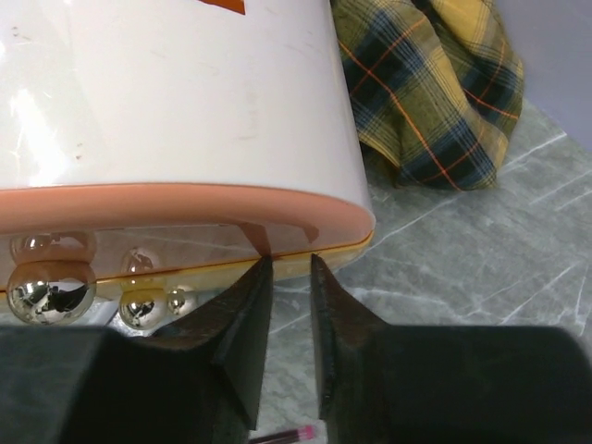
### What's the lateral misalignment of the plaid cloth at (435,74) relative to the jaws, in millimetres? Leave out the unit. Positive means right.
+103

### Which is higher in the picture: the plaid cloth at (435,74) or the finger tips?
the plaid cloth at (435,74)

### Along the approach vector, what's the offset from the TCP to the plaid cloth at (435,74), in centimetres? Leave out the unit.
17.8

